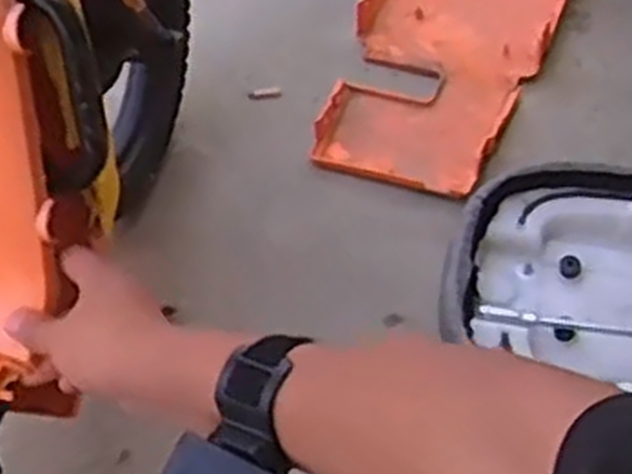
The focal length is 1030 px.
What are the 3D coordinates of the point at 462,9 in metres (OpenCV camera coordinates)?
(0.183, -0.285, 1.269)

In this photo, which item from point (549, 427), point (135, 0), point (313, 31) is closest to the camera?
point (549, 427)

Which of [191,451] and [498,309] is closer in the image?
[191,451]

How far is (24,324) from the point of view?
2.144 ft

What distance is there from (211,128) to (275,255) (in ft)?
0.667

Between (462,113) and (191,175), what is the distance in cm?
30.9

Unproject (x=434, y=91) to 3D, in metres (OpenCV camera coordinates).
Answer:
(0.137, -0.167, 1.169)

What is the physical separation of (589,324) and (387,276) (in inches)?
8.15

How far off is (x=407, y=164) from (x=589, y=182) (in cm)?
22.6

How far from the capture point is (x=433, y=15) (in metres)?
1.258

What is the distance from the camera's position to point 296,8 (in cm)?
121.3

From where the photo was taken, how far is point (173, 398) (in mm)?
579

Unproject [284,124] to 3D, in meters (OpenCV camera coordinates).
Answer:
(-0.036, -0.130, 1.182)

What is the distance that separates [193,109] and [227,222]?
0.172 meters

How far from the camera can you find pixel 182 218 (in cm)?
108.6

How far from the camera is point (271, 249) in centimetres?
106.3

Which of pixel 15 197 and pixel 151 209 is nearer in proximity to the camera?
pixel 15 197

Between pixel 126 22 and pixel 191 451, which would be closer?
pixel 191 451

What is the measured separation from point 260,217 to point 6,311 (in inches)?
17.44

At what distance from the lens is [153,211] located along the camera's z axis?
108.6 cm

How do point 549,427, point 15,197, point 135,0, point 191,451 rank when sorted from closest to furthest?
point 549,427
point 191,451
point 15,197
point 135,0

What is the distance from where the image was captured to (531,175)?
0.943 metres

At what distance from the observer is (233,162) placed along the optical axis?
46.03 inches
